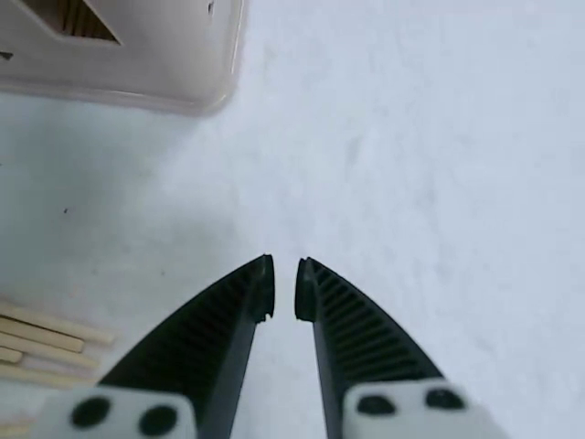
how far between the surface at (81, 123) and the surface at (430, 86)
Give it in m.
0.161m.
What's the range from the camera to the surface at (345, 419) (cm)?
7.4cm.
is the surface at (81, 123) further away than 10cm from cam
Yep.
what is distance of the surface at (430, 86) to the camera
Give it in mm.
191mm.
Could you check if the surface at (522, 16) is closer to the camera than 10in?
Yep.
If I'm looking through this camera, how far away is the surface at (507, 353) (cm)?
18.2cm.
